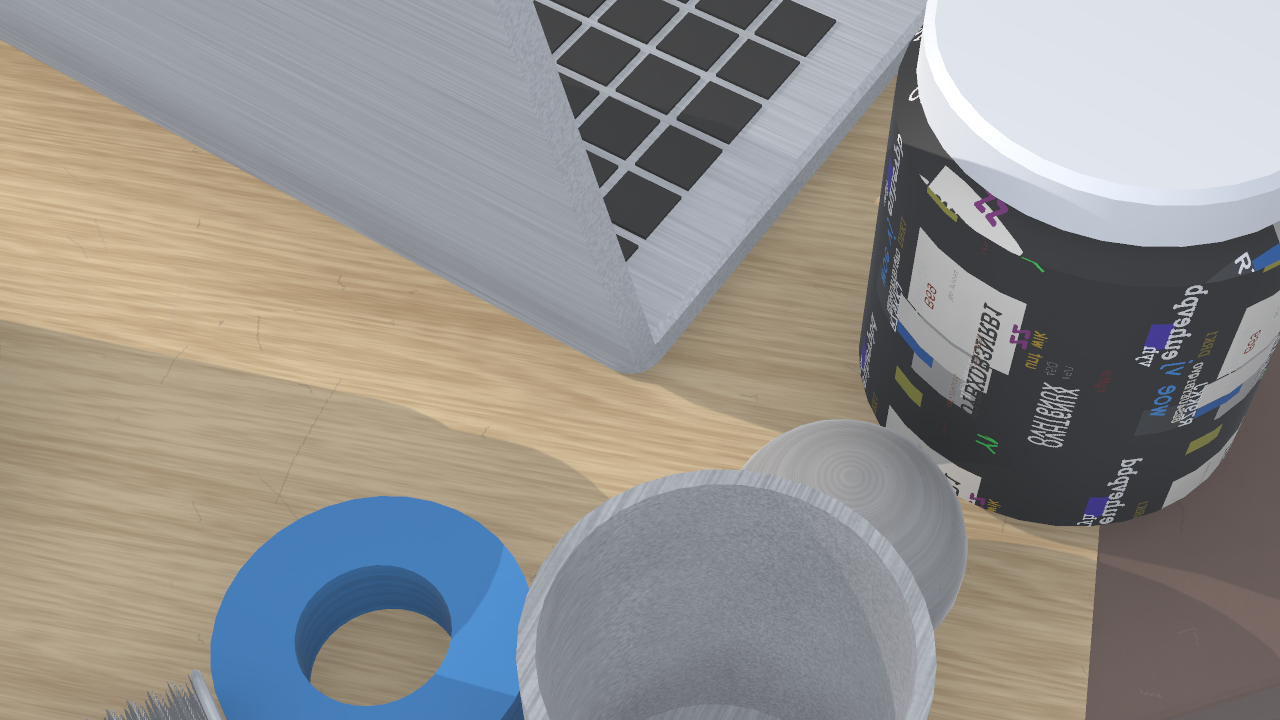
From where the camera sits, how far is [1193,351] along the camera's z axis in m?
0.333

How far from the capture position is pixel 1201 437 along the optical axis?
1.196 feet

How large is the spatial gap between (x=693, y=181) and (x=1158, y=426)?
0.136 meters

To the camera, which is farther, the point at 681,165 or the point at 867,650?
the point at 681,165

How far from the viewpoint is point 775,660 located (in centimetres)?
33.9

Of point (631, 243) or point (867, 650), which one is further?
point (631, 243)

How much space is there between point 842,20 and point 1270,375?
14.6cm

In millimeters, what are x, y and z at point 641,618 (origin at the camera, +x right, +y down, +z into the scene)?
(0, 48, 323)

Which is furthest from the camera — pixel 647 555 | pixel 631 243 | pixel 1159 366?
pixel 631 243

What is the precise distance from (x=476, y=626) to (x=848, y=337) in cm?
12.2

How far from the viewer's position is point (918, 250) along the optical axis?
1.132 ft

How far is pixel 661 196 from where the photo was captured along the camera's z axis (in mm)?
432

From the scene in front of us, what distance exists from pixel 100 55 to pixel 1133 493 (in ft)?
0.894

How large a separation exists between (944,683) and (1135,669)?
0.134 feet

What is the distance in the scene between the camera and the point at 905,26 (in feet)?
1.538

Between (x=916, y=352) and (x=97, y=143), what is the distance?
0.762 ft

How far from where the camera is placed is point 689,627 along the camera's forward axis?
0.332 meters

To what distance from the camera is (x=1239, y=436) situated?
1.322 feet

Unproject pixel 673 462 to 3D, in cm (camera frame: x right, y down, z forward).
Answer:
(0.8, 2.4, 40.1)

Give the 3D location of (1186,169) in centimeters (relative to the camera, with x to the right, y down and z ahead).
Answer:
(9.6, -3.3, 30.5)

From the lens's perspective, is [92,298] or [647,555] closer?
[647,555]

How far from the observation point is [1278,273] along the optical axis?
1.058ft

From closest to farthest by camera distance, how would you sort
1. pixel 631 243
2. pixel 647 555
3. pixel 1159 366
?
1. pixel 647 555
2. pixel 1159 366
3. pixel 631 243
